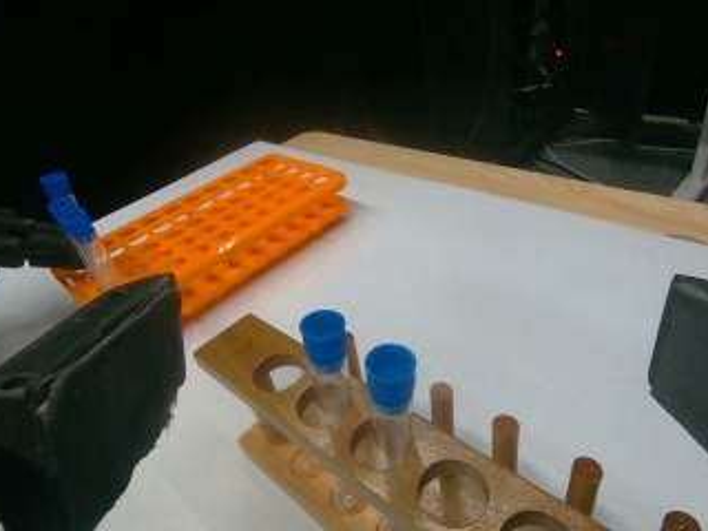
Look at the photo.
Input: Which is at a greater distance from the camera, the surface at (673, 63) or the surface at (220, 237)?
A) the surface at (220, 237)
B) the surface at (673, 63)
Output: B)
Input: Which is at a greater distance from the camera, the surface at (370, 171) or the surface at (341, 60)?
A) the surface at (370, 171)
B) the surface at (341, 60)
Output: B)
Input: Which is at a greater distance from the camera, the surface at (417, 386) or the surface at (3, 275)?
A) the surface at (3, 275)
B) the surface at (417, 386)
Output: A)
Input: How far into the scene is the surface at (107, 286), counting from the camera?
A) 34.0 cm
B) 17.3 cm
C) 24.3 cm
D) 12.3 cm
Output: A)
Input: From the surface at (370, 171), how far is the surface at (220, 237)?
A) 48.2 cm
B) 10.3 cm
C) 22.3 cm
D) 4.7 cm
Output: C)
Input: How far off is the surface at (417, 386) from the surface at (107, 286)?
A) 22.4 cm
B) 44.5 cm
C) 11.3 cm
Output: A)
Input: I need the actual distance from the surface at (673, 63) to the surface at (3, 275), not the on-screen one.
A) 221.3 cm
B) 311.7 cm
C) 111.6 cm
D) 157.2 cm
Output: A)
